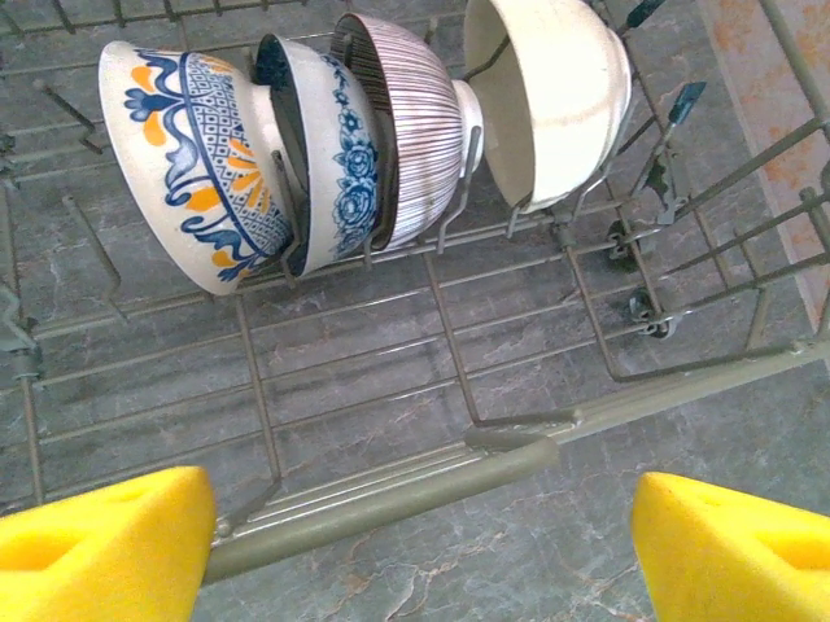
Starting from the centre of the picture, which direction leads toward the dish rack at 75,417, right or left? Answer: Left
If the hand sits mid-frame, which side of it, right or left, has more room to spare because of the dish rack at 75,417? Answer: Right
